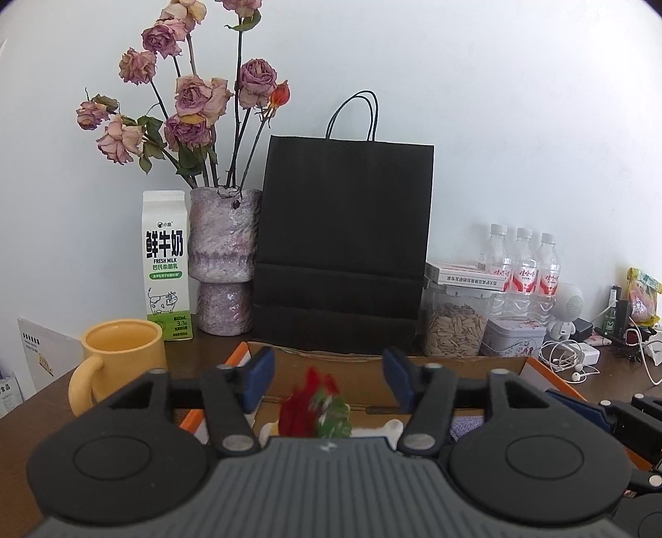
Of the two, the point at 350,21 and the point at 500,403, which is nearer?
the point at 500,403

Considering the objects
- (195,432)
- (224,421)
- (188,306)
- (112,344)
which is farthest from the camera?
(188,306)

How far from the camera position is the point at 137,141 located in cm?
35.3

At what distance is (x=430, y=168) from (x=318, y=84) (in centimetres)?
28.4

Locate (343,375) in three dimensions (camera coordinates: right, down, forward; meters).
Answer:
(0.015, 0.103, 0.310)

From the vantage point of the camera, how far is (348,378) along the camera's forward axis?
311 mm

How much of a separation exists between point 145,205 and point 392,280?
389 millimetres

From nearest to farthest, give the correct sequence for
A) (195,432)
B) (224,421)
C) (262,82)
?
(224,421), (195,432), (262,82)

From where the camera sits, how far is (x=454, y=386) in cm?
8.7

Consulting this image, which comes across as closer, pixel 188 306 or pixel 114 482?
pixel 114 482

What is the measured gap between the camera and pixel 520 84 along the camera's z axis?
18.72 inches

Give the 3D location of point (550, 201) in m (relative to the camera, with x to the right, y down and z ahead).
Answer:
(0.468, -0.159, 0.517)

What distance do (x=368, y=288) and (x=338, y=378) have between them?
17.6 centimetres

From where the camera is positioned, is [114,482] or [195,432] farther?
[195,432]

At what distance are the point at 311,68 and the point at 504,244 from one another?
50.2 cm

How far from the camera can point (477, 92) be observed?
48.9 centimetres

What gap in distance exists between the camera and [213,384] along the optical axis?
8.6 cm

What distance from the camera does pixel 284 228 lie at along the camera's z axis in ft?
1.489

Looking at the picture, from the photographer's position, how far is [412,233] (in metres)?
0.435

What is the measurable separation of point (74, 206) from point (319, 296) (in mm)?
680

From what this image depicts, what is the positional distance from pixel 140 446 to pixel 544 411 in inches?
3.82

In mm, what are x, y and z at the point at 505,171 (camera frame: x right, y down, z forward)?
(350, -209, 514)

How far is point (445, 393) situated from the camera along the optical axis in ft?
0.269
